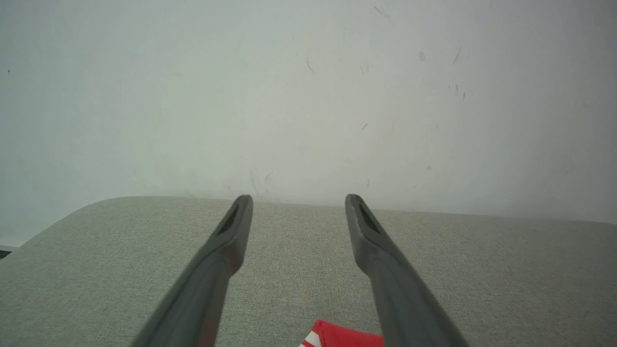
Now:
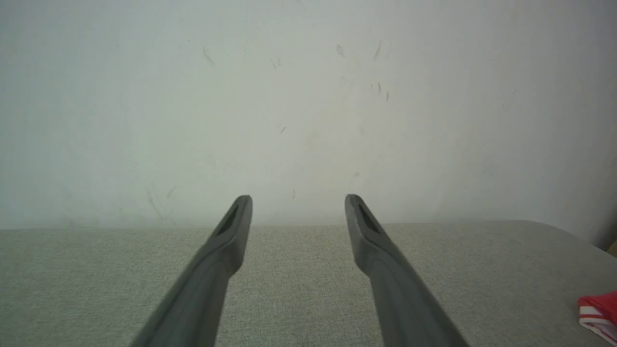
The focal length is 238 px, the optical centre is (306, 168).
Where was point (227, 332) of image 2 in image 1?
[342, 270]
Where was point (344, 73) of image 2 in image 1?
[424, 77]
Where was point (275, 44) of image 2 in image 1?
[364, 53]
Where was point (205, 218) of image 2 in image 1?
[291, 198]
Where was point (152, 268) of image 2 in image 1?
[275, 226]
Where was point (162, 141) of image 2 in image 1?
[266, 134]
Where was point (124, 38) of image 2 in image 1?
[247, 53]
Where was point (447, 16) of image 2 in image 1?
[528, 21]
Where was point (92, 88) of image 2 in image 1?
[220, 91]
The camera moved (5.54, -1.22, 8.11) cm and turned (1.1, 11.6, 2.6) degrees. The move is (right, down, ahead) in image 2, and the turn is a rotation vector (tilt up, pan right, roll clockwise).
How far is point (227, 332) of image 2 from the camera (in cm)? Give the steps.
In image 1: (342, 270)
Lens distortion: small
Without the rotation = (342, 270) rotated by (-1.1, -11.6, -2.6) degrees = (298, 274)
Parallax in x = 298 - 227 = 71 px
Pixels from centre = 298 - 306 = -8 px
Depth = (focal length * move right - pixels from centre * move ahead) / parallax = (238 * 5.54 - (-8) * 8.11) / 71 = (1318.52 - (-64.88)) / 71 = 1383.4 / 71 = 19.5 cm
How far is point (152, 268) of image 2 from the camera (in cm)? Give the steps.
In image 1: (275, 226)
Lens distortion: small
Without the rotation = (275, 226) rotated by (-1.1, -11.6, -2.6) degrees = (227, 236)
Parallax in x = 227 - 152 = 75 px
Pixels from centre = 227 - 306 = -79 px
Depth = (focal length * move right - pixels from centre * move ahead) / parallax = (238 * 5.54 - (-79) * 8.11) / 75 = (1318.52 - (-640.69)) / 75 = 1959.21 / 75 = 26.1 cm
